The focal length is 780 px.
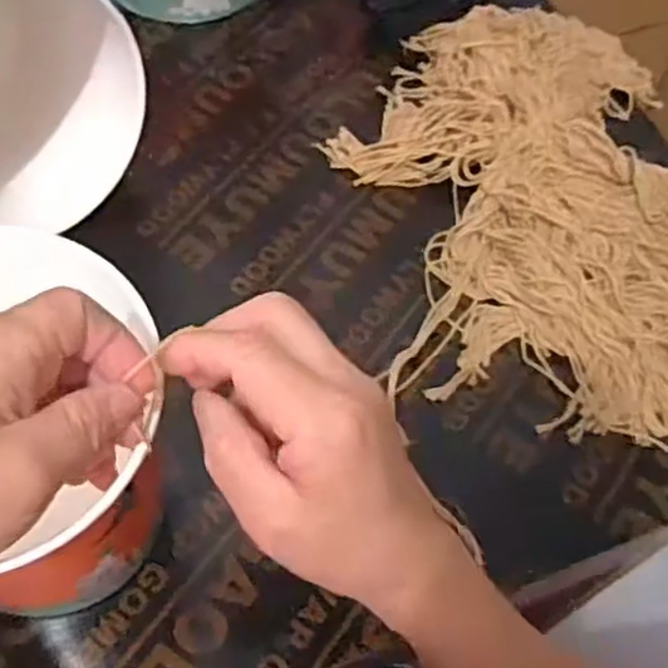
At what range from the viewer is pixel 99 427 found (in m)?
0.273

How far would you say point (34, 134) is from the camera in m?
0.569

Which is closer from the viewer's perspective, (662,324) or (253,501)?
(253,501)

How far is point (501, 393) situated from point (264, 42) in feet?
1.170

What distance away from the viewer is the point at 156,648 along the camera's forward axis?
1.270 ft

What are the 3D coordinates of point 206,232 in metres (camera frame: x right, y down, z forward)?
(-0.089, -0.067, 0.545)

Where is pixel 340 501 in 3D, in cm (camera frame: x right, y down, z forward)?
(0.2, 6.0, 27.1)

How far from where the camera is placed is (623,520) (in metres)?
0.452

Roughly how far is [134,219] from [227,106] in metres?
0.126

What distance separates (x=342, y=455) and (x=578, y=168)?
0.350 m

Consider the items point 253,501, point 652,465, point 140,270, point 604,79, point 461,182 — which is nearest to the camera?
point 253,501

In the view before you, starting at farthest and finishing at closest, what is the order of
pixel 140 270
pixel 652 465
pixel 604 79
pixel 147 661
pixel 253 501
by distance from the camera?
1. pixel 604 79
2. pixel 140 270
3. pixel 652 465
4. pixel 147 661
5. pixel 253 501

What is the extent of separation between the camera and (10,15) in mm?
535

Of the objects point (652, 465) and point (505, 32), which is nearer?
point (652, 465)

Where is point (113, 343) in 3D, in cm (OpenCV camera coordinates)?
(-8.2, 0.4, 28.8)

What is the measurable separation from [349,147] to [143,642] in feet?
1.226

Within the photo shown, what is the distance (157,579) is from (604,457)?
0.272m

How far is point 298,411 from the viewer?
0.890ft

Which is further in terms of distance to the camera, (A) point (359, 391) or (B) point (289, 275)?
(B) point (289, 275)

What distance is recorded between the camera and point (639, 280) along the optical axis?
521 mm

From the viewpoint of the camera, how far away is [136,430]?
0.967 ft

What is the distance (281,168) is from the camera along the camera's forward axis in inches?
22.88

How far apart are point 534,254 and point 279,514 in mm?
312
